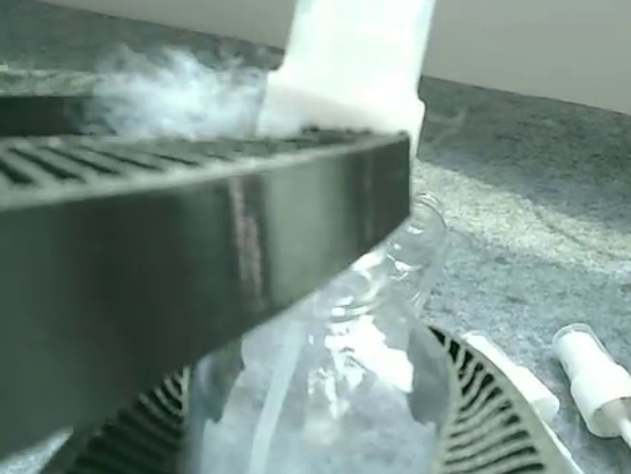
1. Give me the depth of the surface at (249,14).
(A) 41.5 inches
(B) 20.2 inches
(B)
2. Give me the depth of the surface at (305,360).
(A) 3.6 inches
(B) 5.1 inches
(A)
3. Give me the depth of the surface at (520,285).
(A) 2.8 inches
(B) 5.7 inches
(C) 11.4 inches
(C)
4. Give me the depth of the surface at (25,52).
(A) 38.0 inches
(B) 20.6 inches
(B)
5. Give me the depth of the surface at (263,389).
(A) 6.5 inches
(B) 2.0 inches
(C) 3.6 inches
(C)
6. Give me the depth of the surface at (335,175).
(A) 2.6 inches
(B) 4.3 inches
(A)
